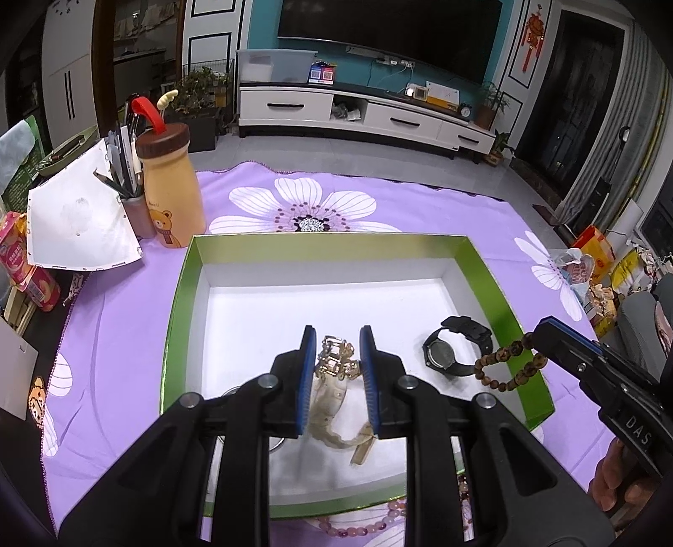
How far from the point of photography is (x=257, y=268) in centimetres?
23.3

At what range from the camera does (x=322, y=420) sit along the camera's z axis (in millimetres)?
155

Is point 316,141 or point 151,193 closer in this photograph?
point 151,193

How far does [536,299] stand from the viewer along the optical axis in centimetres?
31.7

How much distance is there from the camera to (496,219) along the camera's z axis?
45.1 cm

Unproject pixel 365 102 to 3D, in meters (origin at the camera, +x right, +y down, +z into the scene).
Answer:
(0.196, -1.107, 1.487)

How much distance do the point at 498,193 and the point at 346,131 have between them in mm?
1237

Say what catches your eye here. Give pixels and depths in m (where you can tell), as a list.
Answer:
- pink bead bracelet (358, 526)
- white floor (462, 164): 1.881 m
- white sheet (80, 223)
- beige bear bottle (170, 189): 0.224 m
- gold chain watch (335, 364)
- black watch (457, 351): 0.240 m

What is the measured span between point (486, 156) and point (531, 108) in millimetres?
878

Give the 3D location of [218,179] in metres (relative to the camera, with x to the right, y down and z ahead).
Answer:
(-0.193, -0.143, 0.373)

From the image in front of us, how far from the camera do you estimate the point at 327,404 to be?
0.156 metres

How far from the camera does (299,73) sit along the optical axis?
127.8 centimetres

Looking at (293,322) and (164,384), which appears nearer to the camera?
(164,384)

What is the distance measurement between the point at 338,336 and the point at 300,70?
166.8 centimetres

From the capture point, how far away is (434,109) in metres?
1.549

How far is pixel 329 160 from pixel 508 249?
4.168 feet

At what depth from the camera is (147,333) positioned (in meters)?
0.196

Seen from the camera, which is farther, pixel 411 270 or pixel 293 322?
pixel 411 270
